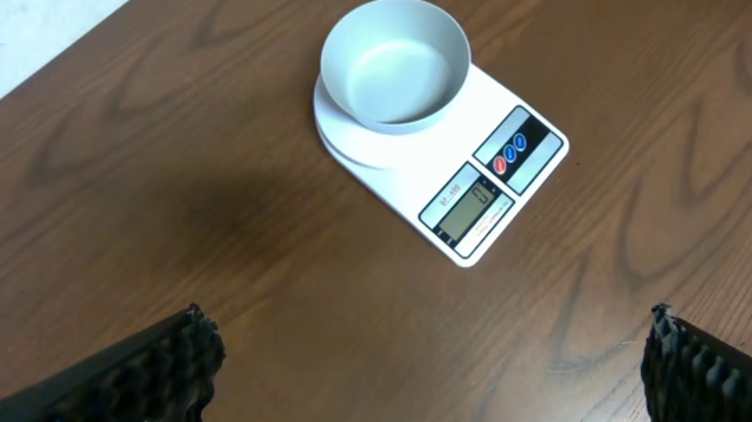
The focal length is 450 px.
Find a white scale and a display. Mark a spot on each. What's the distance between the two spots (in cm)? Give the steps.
White scale: pixel (456, 174), depth ≈ 39.4 cm
Display: pixel (478, 197), depth ≈ 39.0 cm
Offset in the image plane ≈ 2.8 cm
Depth offset = 39.4 - 39.0 = 0.4 cm
Straight-line distance = √(offset in the image plane² + depth offset²) = √(2.8² + 0.4²) = 2.8 cm
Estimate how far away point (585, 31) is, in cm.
46.6
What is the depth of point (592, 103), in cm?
43.8
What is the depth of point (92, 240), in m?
0.402
